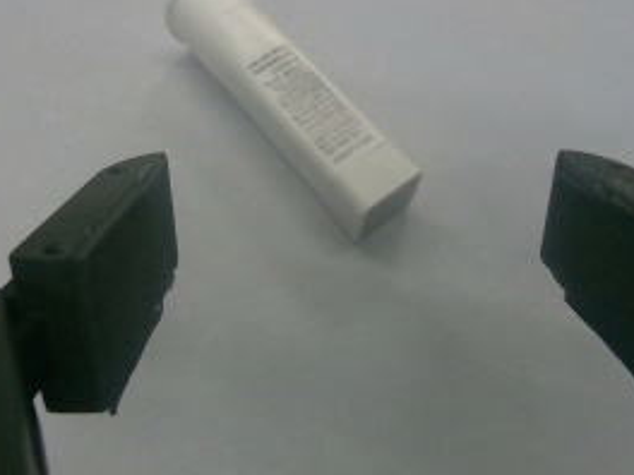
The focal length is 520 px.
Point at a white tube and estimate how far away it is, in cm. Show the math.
Pixel: (294, 101)
Edge pixels: (260, 125), (319, 69)
Size in the image = √((319 − 260)² + (125 − 69)²) = 81 px
Physical size ≈ 2.1 cm
Depth = focal length × physical size / size in the image = 520 × 2.1 / 81 = 13.5 cm
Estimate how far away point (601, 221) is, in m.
0.08
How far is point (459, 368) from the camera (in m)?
0.12
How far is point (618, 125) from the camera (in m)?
0.16
